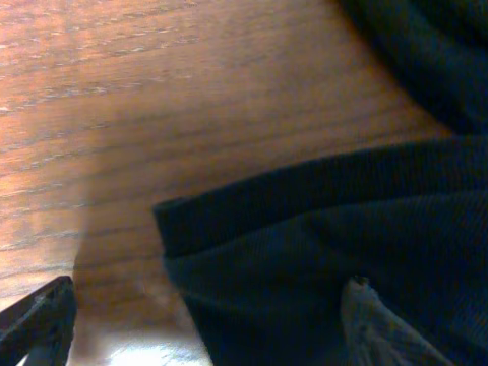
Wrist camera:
In this picture, how far from the camera is the fabric at 408,215? Use a full sentence.
The fabric at 408,215 lies at roughly 9.0 cm from the camera.
Does the robot need to move its hand up or down, as its camera sees things, to point at the fabric at 408,215? Use a full sentence.
The gripper, to aim squarely at the fabric at 408,215, must move in the image up.
Which way must you shift to be aligned with the fabric at 408,215: left or right? Use a full sentence.
The lateral correction needed for the fabric at 408,215 is to the right.
